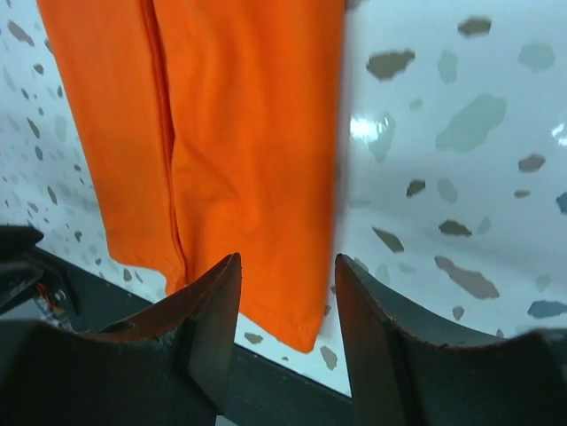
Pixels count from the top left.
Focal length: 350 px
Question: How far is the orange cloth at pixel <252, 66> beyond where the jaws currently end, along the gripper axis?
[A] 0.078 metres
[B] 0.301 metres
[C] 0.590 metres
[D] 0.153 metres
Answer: [A]

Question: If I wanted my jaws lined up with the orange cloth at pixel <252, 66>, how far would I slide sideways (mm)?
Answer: 16 millimetres to the left.

